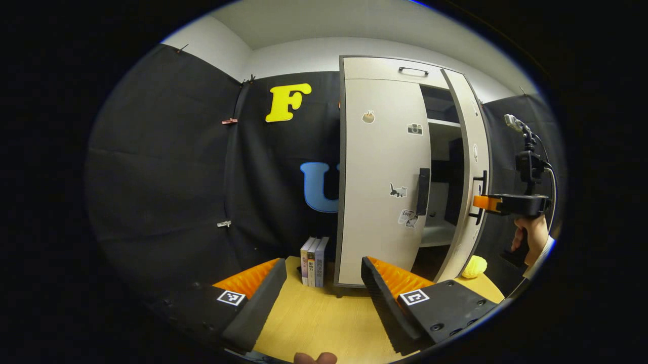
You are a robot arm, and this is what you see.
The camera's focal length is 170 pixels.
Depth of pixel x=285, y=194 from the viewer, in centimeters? Pixel x=285, y=194 sits about 92.4 cm away.
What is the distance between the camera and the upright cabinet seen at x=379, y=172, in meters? Depth: 0.438 m.
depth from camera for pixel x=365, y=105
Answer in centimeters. I'd say 43.0 cm.
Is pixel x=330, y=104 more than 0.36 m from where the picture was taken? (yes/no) yes
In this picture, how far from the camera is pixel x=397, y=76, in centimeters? Pixel x=397, y=76 sits about 39.4 cm away.
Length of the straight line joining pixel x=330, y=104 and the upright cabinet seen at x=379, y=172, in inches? Estimated: 26.0 in.
